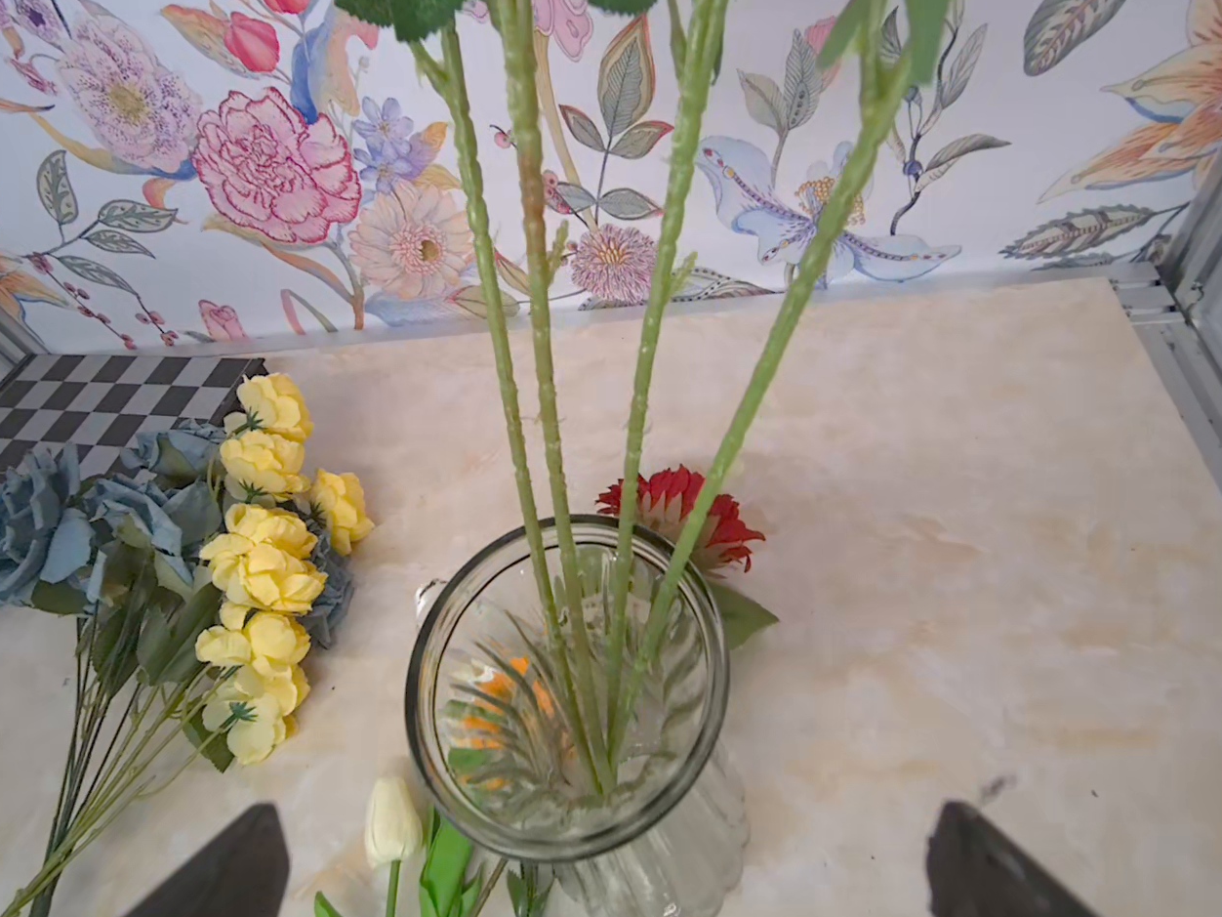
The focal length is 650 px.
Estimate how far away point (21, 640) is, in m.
0.527
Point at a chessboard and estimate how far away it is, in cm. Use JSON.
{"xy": [84, 401], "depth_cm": 64.0}
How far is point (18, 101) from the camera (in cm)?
55.4
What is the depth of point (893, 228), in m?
0.552
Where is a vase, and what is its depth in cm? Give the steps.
Position in the image: (637, 829)
Edges: (413, 752), (723, 716)
Span in the image = √((723 − 413)² + (752 − 716)²) = 312 px
True span ≈ 8.8 cm
Distance from the camera = focal length × true span ÷ span in the image = 650 × 8.8 ÷ 312 = 18.3 cm
